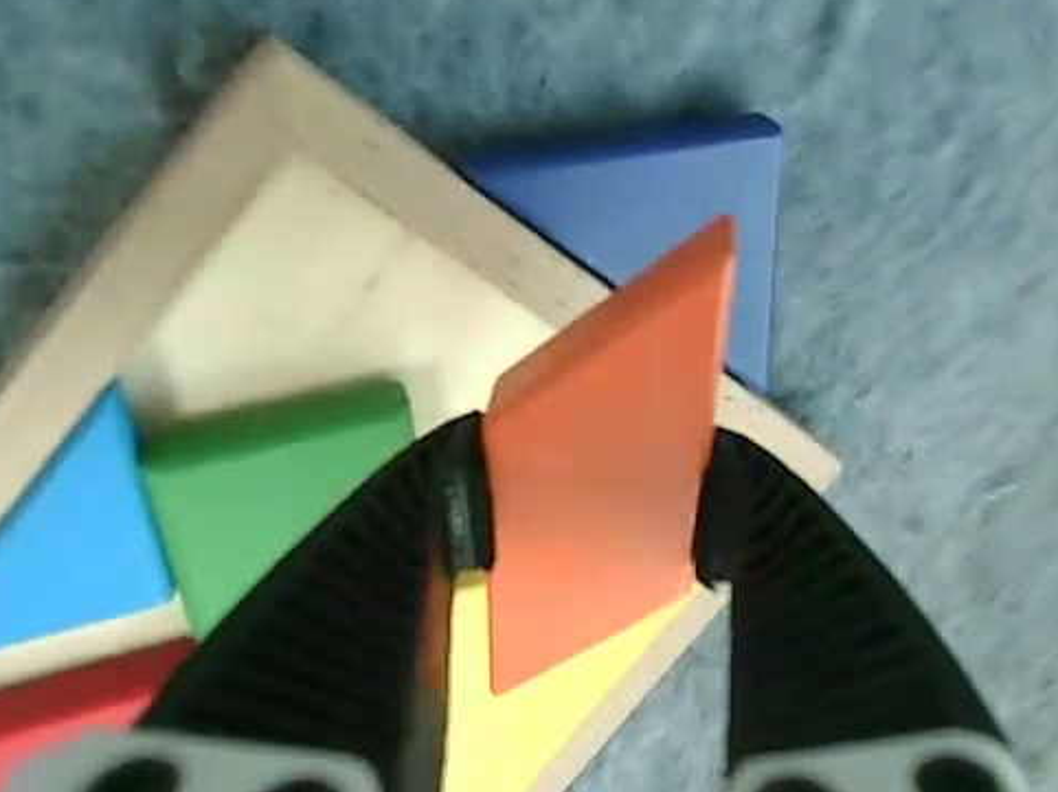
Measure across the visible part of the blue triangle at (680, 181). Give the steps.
Real size ≈ 2.8 cm
Edge pixels: (609, 280), (723, 122)
Size in pixels = √((723 - 609)² + (280 - 122)²) = 195 px
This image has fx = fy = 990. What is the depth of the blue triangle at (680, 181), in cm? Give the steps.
Depth = focal length × real size / size in pixels = 990 × 2.8 / 195 = 14.2 cm
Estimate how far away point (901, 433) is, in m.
0.196
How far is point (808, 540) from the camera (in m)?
0.100
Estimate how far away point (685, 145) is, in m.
0.140
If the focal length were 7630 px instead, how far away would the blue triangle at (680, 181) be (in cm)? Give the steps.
Depth = focal length × real size / size in pixels = 7630 × 2.8 / 195 = 109.6 cm
